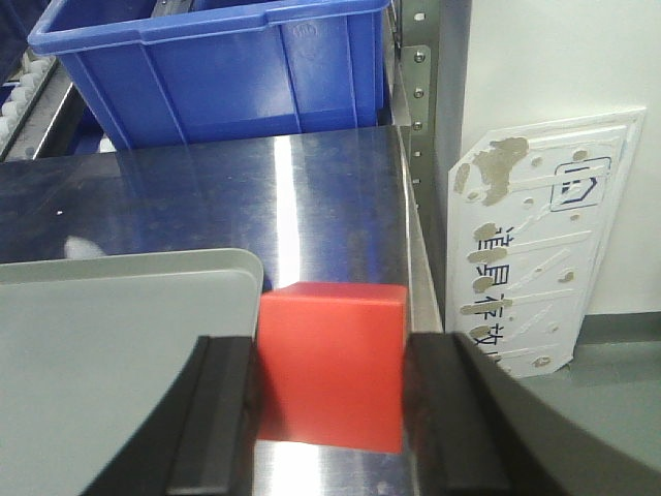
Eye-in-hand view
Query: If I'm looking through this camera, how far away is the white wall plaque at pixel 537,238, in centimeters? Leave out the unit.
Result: 96.5
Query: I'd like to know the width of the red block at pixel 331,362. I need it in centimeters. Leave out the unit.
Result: 3.1
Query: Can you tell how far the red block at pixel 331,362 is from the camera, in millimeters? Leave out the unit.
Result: 110
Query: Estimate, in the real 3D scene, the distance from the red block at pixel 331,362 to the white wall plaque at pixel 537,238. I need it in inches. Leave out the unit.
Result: 37.0
